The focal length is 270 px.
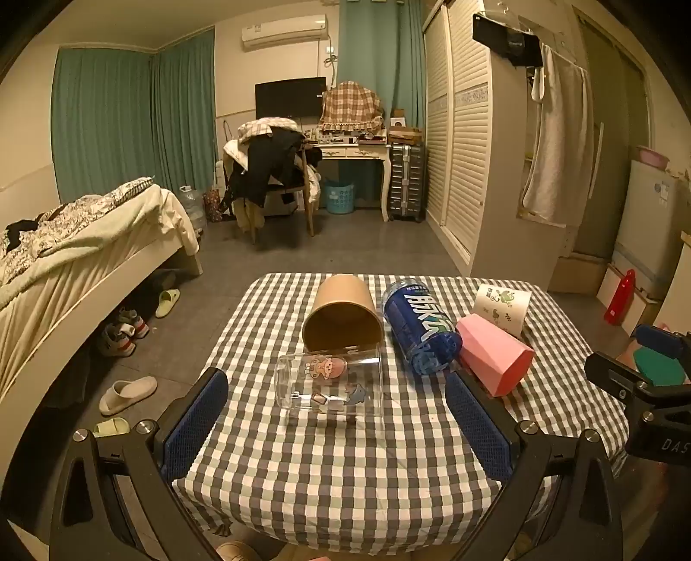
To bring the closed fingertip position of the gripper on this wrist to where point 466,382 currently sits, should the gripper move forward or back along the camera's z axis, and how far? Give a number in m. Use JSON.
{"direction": "back", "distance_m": 0.035}

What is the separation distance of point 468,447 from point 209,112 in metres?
3.523

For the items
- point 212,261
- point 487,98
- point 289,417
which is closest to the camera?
point 289,417

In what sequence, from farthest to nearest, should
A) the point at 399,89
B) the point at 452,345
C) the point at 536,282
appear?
the point at 399,89 > the point at 536,282 > the point at 452,345

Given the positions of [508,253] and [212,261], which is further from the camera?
[212,261]

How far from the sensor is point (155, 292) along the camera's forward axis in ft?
4.634

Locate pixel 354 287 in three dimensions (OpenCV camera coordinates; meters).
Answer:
(0.022, -0.010, 0.308)

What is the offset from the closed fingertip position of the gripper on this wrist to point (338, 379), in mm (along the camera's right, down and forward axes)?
(3, 36, 89)

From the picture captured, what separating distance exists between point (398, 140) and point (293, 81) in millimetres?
1252

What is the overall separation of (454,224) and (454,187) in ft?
0.896

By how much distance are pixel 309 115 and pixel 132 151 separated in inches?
84.91

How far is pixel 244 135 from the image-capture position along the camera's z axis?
1386 mm

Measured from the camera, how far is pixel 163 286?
1.394 m

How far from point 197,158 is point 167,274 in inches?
81.16

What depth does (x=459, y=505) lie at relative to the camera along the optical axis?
156 millimetres

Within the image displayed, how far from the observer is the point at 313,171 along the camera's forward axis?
1.855 m

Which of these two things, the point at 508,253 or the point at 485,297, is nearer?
the point at 485,297

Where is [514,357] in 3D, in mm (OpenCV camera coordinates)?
(182, 63, 222)

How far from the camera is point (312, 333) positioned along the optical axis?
0.981 ft

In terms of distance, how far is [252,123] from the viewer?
53.83 inches

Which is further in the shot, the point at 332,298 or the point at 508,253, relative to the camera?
the point at 508,253

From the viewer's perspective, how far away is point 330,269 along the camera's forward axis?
1620mm

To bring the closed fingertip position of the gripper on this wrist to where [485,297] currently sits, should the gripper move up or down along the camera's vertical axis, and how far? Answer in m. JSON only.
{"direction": "up", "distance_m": 0.032}

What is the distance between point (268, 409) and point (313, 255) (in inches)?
62.32

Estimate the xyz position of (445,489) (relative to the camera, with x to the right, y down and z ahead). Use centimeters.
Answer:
(9.5, 16.8, 17.2)

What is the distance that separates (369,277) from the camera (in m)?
0.476

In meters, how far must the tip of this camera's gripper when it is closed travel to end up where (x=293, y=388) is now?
0.112
